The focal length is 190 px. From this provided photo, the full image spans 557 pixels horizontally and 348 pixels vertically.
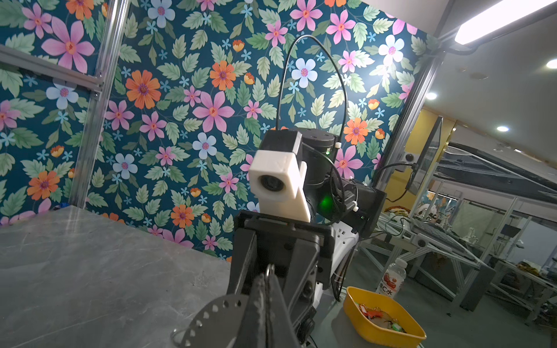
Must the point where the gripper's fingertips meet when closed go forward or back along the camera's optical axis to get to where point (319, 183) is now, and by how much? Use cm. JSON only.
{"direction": "forward", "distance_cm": 15.3}

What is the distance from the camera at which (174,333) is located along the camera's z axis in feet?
1.354

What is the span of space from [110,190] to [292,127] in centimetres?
70.9

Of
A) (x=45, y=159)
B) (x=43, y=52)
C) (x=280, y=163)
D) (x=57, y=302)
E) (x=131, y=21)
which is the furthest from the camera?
(x=131, y=21)

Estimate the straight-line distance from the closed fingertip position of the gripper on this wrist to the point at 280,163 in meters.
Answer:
0.075

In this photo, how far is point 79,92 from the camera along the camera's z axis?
1.990ft

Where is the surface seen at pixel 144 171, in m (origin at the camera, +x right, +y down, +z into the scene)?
(-0.453, -0.015, 0.716)

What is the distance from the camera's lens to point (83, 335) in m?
0.355

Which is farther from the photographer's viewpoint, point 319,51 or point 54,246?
point 319,51

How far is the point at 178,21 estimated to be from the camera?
25.26 inches

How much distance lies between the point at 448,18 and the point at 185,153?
111.5 cm

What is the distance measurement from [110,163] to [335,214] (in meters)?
0.795

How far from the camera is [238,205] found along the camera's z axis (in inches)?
29.38

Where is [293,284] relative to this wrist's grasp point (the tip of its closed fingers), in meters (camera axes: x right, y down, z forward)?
(0.020, 0.025, 0.050)

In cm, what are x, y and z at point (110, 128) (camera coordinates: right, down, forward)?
(-55.5, -15.9, 69.0)

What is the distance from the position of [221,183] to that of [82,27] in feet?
1.897

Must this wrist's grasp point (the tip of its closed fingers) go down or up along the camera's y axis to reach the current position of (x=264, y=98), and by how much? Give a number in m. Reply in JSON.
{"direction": "up", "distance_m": 0.305}

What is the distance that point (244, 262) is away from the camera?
0.163 meters

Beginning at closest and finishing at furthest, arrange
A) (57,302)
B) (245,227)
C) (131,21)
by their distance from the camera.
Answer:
(245,227) → (57,302) → (131,21)

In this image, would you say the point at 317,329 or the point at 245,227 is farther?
the point at 317,329

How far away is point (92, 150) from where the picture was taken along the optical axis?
68.6 cm

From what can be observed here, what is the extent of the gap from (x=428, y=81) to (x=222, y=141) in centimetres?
72.7

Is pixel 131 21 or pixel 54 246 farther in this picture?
pixel 131 21

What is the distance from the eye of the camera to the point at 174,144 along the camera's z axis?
27.74 inches

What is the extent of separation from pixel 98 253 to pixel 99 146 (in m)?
0.373

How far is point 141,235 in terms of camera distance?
66.0 centimetres

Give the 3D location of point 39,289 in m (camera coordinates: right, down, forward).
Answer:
(-0.464, 0.217, 0.395)
